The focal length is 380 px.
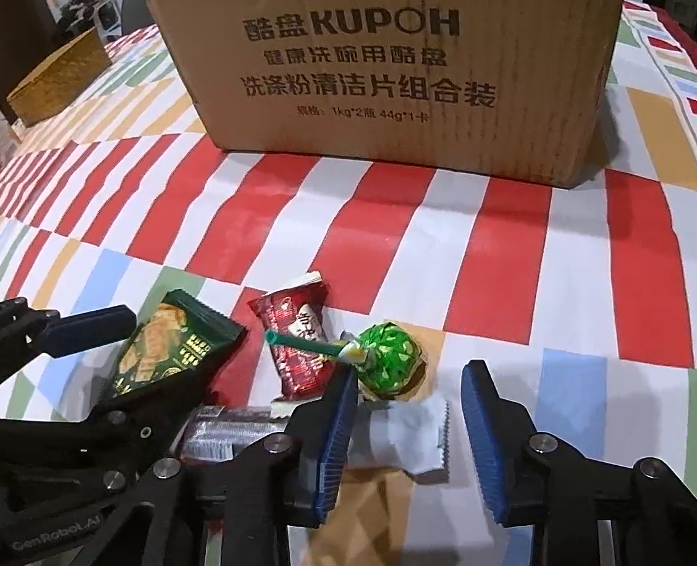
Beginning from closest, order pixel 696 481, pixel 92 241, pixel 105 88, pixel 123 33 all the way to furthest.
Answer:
1. pixel 696 481
2. pixel 92 241
3. pixel 105 88
4. pixel 123 33

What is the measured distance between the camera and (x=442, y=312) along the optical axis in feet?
0.502

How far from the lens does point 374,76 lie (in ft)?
0.504

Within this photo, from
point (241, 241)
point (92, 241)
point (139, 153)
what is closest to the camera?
point (241, 241)

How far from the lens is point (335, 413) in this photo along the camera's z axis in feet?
0.295

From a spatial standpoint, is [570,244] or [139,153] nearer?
[570,244]

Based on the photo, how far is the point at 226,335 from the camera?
0.542ft

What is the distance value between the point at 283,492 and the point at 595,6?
0.553 ft

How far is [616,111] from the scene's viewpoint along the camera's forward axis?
195mm

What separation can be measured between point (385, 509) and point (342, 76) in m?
0.182

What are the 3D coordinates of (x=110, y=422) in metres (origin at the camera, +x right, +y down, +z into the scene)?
(-0.081, 0.046, 0.103)

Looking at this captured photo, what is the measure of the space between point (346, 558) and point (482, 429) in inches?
3.06

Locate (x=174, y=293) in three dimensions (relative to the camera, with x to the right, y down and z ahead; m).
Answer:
(-0.090, 0.006, 0.183)

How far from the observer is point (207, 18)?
0.148 m

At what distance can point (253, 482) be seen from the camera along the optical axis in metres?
0.065

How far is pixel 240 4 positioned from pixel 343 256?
13.2 cm

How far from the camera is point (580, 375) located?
0.409 ft

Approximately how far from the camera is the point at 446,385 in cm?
13.7

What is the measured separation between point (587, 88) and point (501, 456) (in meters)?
0.138

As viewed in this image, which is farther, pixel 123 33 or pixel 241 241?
pixel 123 33

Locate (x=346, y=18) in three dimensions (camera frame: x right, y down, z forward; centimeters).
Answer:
(-0.5, -10.8, 13.1)

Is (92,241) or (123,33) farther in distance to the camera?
(123,33)

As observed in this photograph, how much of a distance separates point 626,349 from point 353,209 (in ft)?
0.476
